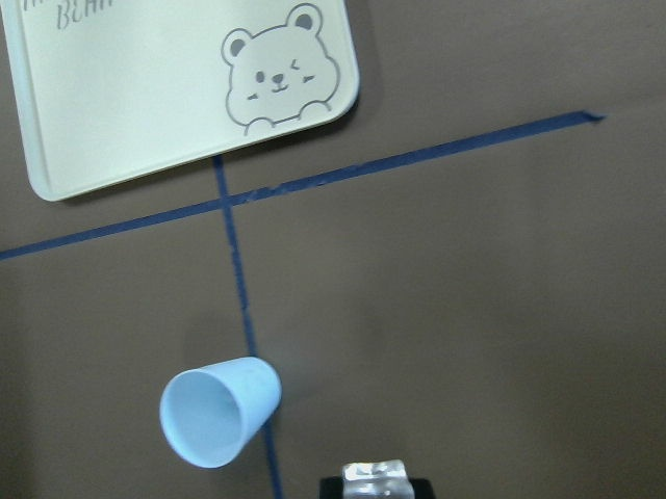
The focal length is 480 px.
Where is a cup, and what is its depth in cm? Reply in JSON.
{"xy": [215, 404], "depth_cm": 42.9}
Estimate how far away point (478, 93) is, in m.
0.375
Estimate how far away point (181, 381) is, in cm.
38.7
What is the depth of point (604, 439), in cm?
35.2
